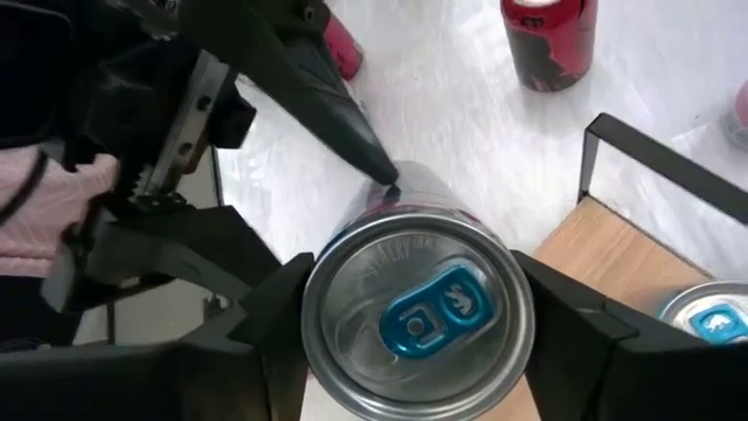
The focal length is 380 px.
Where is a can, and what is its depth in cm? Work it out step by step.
Position in the image: (418, 316)
Edges: (334, 236), (499, 400)
Size in pixels = sqrt((499 - 334)^2 + (400 - 236)^2) = 233 px
True size: about 4.6 cm
Distance = focal length * true size / size in pixels = 380 * 4.6 / 233 = 7.5 cm
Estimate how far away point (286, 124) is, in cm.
51.2
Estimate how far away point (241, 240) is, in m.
0.148
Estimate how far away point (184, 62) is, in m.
0.133
